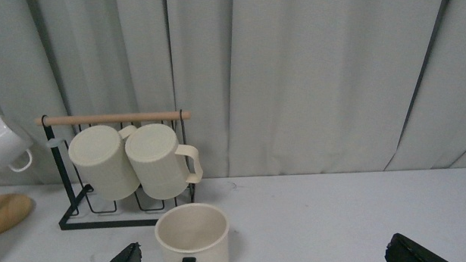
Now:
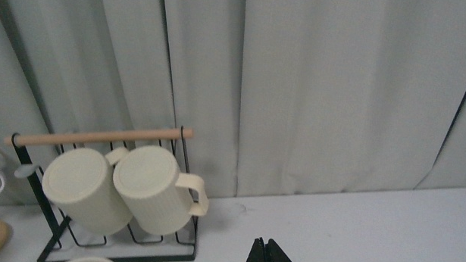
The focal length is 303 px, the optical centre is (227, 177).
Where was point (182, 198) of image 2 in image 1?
[181, 165]
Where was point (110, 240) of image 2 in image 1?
[119, 208]
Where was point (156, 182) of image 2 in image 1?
[159, 150]
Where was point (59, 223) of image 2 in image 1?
[76, 196]
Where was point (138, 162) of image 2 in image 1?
[145, 135]
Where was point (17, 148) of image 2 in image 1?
[45, 126]
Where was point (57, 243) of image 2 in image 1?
[75, 210]
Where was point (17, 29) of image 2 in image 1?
[47, 31]
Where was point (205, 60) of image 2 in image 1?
[200, 55]
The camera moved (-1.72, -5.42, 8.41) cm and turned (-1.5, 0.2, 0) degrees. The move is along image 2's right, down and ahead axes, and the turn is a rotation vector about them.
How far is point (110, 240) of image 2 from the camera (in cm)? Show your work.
Match in image 1: (119, 208)
Lens distortion: small
Without the rotation = (119, 208) rotated by (1.5, -0.2, 0) degrees = (118, 200)
Disparity in y = 200 − 240 = -40 px
Pixels from centre = 200 − 177 = 23 px
Depth = (focal length × move down − pixels from centre × move ahead) ÷ disparity = (303 × (-5.42) − 23 × 8.41) ÷ (-40) = (-1642.26 − 193.43) ÷ (-40) = -1835.69 ÷ (-40) = 45.9 cm
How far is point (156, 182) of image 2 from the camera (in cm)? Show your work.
Match in image 1: (159, 150)
Lens distortion: small
Without the rotation = (159, 150) rotated by (1.5, -0.2, 0) degrees = (158, 142)
Disparity in y = 142 − 182 = -40 px
Pixels from centre = 142 − 177 = -35 px
Depth = (focal length × move down − pixels from centre × move ahead) ÷ disparity = (303 × (-5.42) − (-35) × 8.41) ÷ (-40) = (-1642.26 − (-294.35)) ÷ (-40) = -1347.91 ÷ (-40) = 33.7 cm
